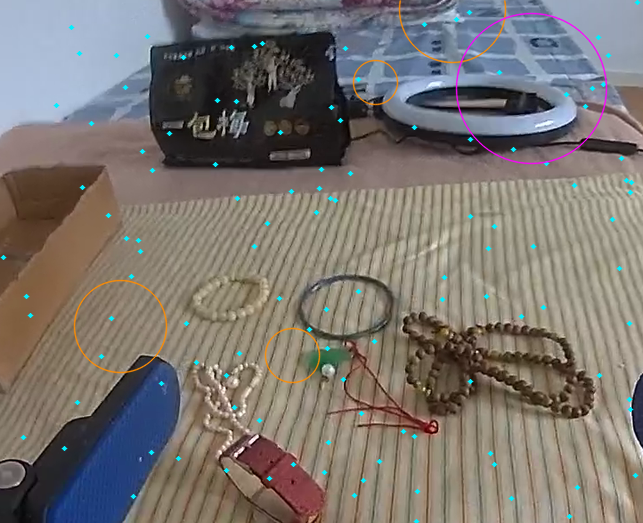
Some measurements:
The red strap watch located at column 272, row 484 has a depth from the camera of 24cm.
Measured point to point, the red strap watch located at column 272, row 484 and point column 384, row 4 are 122cm apart.
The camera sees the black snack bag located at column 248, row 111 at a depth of 60cm.
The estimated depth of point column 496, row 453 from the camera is 29cm.
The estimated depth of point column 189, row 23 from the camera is 142cm.
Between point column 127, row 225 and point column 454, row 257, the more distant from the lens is point column 127, row 225.
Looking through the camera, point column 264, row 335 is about 39cm away.
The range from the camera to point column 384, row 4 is 121cm.
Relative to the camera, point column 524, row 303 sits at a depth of 38cm.
